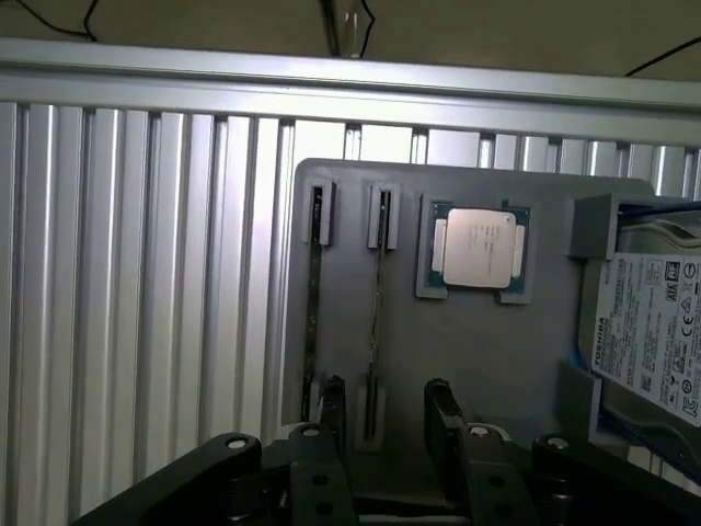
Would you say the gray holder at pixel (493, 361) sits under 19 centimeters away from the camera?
no

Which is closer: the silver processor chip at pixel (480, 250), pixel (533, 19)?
silver processor chip at pixel (480, 250)

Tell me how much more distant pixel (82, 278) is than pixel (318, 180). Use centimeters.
3.8

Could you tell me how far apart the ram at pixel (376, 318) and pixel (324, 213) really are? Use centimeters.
6.7

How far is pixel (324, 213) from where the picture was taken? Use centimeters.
22.7

